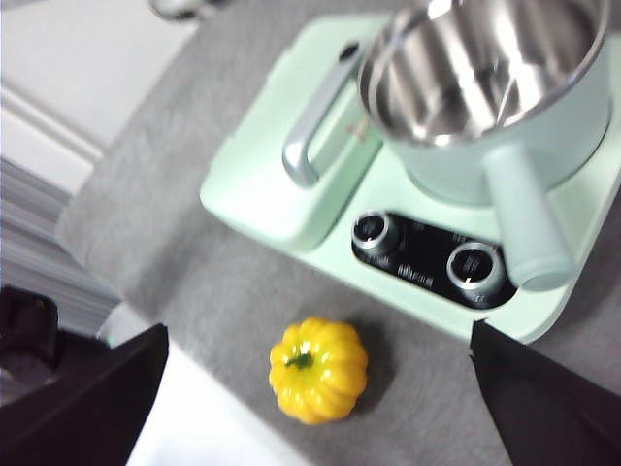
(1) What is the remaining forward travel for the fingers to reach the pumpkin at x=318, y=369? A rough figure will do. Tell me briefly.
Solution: Still 7 in.
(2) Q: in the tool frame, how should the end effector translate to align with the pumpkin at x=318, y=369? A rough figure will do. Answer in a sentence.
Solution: You'd go 0 in left and 6 in down.
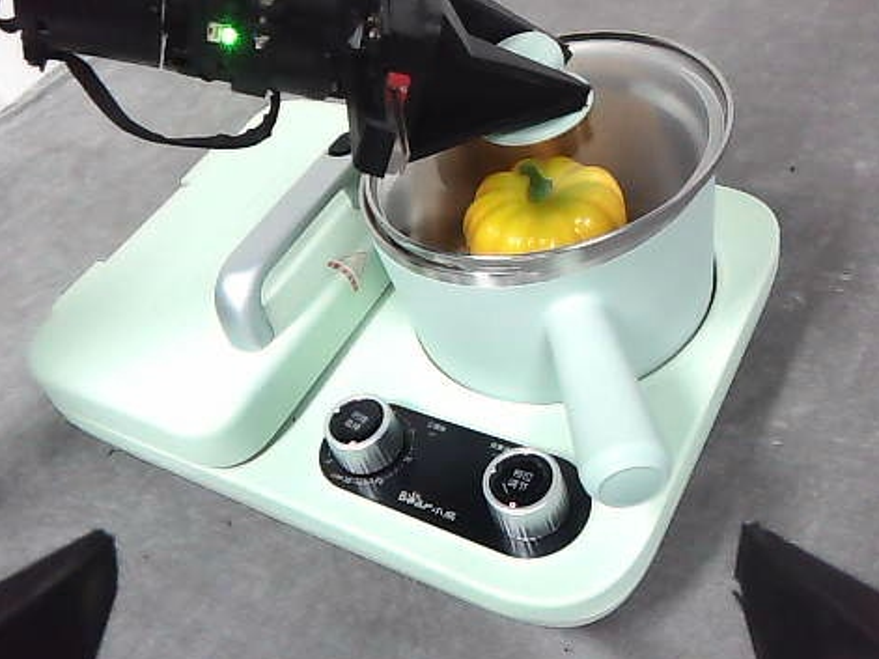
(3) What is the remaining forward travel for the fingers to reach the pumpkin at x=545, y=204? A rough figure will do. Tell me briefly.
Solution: Still 11 in.
